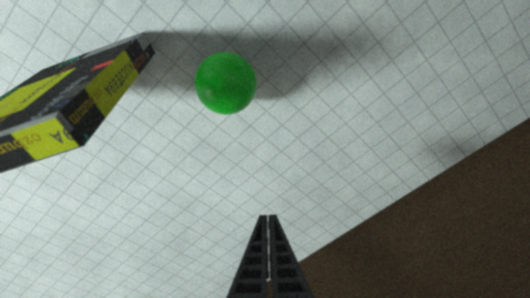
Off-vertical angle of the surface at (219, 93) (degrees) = 80
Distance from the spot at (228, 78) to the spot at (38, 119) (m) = 0.075
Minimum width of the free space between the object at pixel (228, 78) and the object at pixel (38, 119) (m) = 0.022
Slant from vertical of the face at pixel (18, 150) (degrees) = 90
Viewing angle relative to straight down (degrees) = 35
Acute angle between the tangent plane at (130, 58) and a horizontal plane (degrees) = 90
